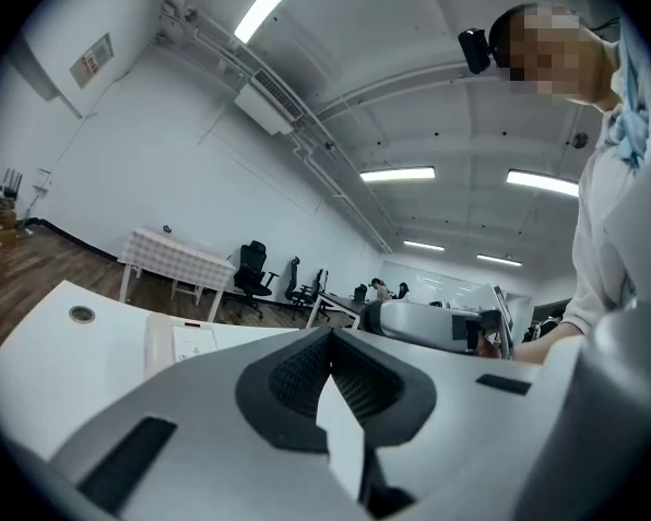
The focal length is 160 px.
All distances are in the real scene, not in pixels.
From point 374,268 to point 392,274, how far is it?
746 mm

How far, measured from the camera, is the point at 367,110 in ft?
6.61

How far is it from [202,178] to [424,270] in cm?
659.0

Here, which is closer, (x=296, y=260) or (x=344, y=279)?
(x=296, y=260)

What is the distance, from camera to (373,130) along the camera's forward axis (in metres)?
2.38

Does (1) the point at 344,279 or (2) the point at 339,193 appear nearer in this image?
(2) the point at 339,193

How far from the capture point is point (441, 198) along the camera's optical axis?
11.132ft

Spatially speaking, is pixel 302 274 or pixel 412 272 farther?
pixel 412 272

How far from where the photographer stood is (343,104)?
189.3 centimetres

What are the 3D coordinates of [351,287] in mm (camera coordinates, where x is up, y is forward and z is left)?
(-887, 5282, -824)

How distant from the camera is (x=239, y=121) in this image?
199.4 cm

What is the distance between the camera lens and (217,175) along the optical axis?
2.08 meters

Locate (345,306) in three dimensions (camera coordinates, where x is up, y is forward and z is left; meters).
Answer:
(-0.657, 2.318, -0.285)

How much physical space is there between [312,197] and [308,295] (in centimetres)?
215.9

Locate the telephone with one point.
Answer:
(174, 341)

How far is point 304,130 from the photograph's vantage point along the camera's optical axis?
2.26 meters

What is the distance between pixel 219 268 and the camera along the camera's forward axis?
1431 millimetres

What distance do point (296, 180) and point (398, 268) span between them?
4.77 meters
